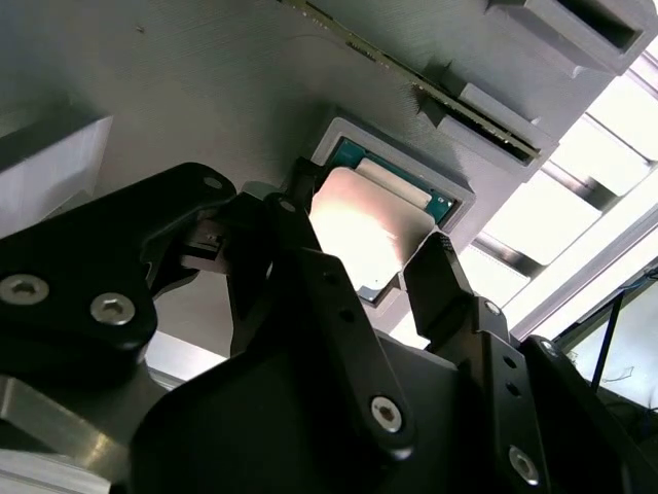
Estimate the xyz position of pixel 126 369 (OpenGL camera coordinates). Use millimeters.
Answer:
(-32, -20, -64)

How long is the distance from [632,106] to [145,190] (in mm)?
162

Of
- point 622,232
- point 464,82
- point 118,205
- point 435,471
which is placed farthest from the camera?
point 622,232

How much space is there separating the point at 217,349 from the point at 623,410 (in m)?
1.763

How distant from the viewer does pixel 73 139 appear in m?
0.128

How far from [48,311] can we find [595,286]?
8.10 inches

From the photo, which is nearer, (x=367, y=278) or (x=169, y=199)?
(x=169, y=199)

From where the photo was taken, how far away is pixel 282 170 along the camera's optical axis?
0.151m

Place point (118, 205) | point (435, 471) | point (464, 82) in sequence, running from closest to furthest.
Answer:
1. point (435, 471)
2. point (118, 205)
3. point (464, 82)

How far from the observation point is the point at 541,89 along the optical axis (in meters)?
0.133

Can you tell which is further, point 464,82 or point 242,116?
point 242,116

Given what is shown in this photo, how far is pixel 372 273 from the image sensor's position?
0.155m

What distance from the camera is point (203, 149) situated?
0.147 meters

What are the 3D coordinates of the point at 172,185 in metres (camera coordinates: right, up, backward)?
(-0.038, 0.014, -0.099)

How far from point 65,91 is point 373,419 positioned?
146 mm

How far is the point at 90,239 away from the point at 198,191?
0.031 meters

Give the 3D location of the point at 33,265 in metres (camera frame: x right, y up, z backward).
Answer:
(-0.048, -0.003, -0.066)

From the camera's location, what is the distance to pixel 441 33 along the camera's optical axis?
125 mm

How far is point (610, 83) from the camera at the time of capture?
138mm

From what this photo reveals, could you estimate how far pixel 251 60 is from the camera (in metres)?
0.131

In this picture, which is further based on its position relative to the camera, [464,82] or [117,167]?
[117,167]

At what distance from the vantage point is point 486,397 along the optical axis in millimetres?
80
